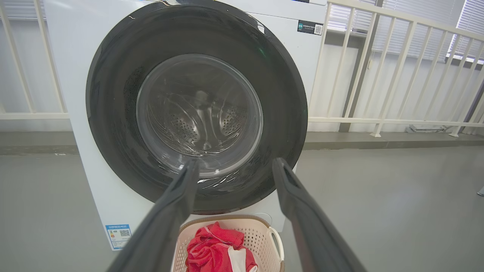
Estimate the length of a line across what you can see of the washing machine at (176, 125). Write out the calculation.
Physical size ≈ 55.8 cm
Edges: (72, 125), (306, 125)
Apparent size = 306 - 72 = 234 px
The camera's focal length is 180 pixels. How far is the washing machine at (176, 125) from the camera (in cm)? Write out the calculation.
Distance = focal length · physical size / apparent size = 180 · 55.8 / 234 = 42.9 cm
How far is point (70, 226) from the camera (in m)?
0.616
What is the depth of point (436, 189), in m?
1.159
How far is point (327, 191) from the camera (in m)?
1.024
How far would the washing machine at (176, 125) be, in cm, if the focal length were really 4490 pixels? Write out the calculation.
Distance = focal length · physical size / apparent size = 4490 · 55.8 / 234 = 1070.7 cm
